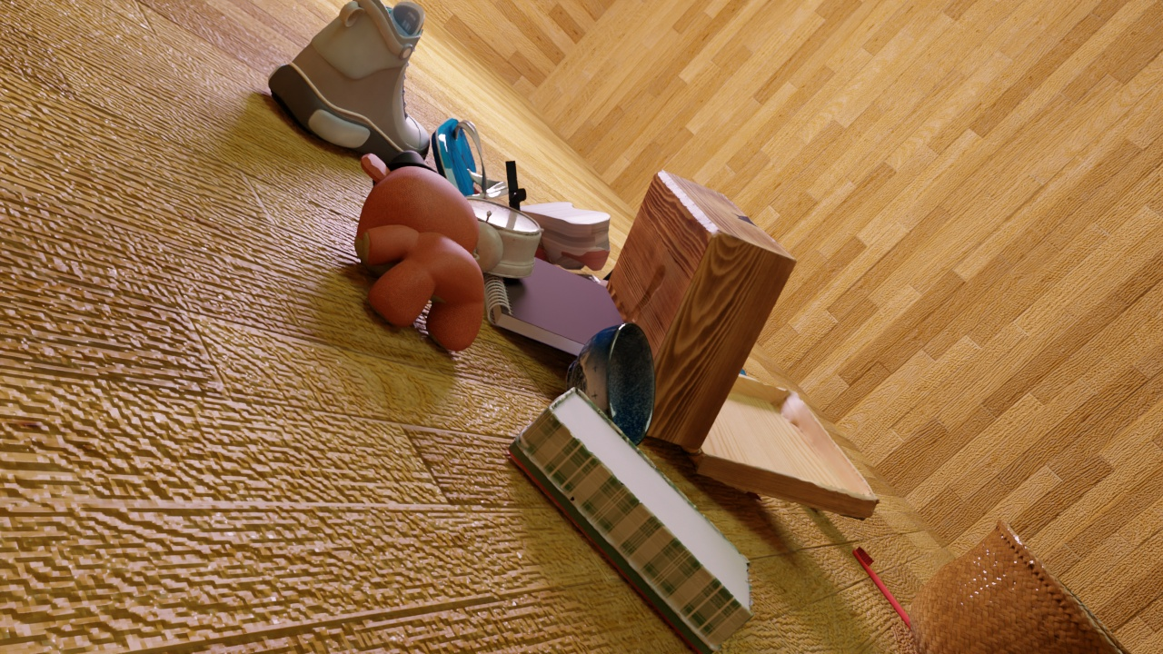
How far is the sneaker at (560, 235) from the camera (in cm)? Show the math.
Edges: (528, 215), (609, 216)
Actual size across the view ≈ 12.0 cm
Apparent size = √((609 - 528)² + (216 - 215)²) = 81 px
Focal length ≈ 830 px
Distance from the camera = focal length × actual size / apparent size = 830 × 12.0 / 81 = 123.0 cm
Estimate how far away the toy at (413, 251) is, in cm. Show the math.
Edges: (424, 164), (434, 341)
Actual size across the view ≈ 13.9 cm
Apparent size = √((434 - 424)² + (341 - 164)²) = 177 px
Distance from the camera = focal length × actual size / apparent size = 830 × 13.9 / 177 = 65.2 cm
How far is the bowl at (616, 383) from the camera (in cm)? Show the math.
Edges: (633, 323), (633, 443)
Actual size across the view ≈ 11.2 cm
Apparent size = 443 - 323 = 120 px
Distance from the camera = focal length × actual size / apparent size = 830 × 11.2 / 120 = 77.5 cm
